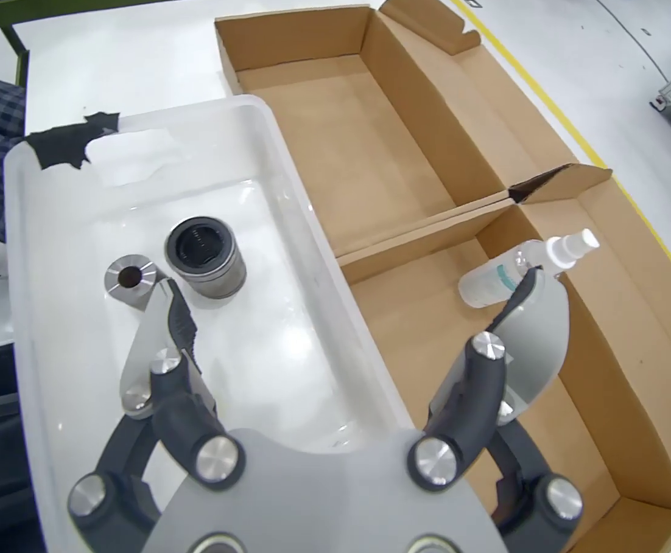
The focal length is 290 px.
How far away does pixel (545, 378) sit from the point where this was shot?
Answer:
approximately 8.3 centimeters
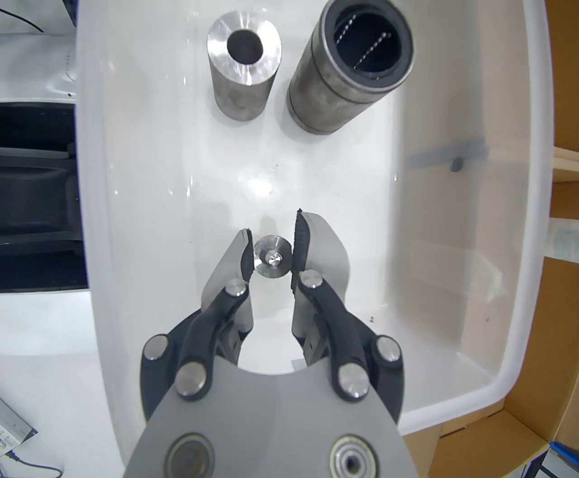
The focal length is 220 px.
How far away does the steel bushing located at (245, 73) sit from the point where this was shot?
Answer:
approximately 10.7 centimeters
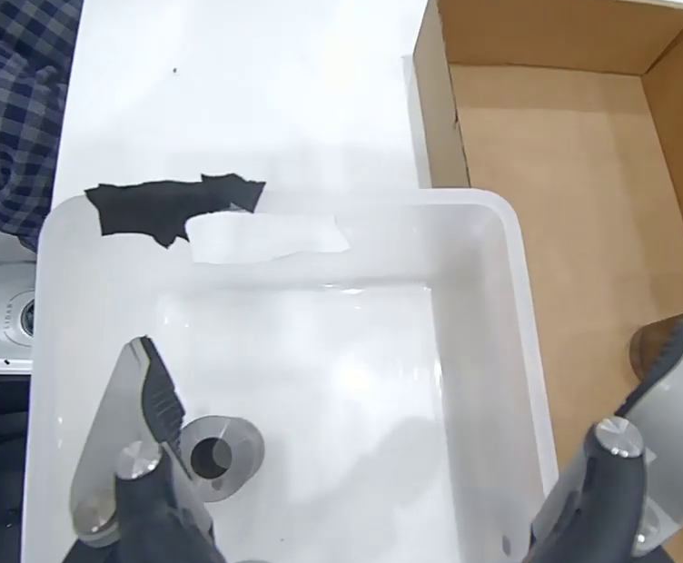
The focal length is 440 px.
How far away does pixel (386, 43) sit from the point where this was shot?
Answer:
approximately 34.4 centimeters
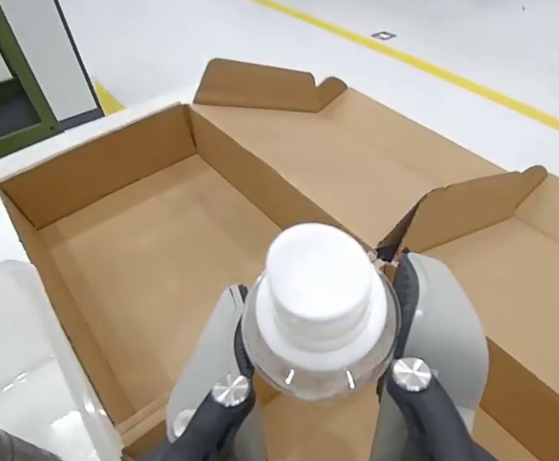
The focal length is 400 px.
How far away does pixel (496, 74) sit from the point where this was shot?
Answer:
approximately 207.8 centimeters
